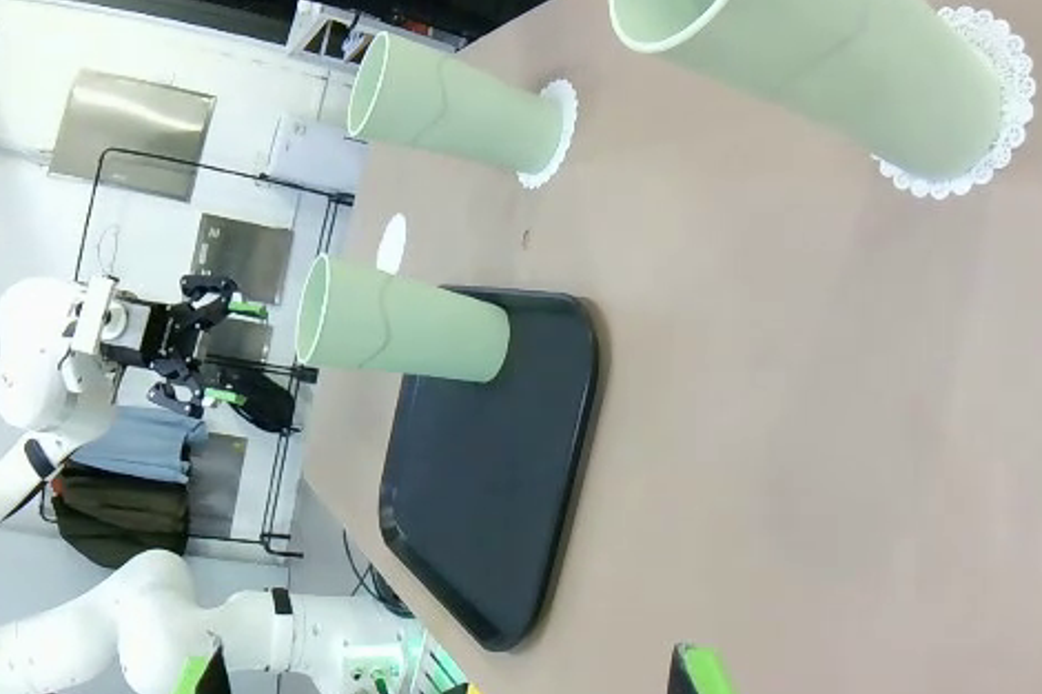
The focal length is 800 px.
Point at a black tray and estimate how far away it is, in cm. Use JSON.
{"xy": [482, 457], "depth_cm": 65.6}
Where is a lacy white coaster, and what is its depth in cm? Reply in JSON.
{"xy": [989, 32], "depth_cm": 25.7}
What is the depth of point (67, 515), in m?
3.966
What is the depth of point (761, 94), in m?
0.255
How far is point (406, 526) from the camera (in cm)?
78.4
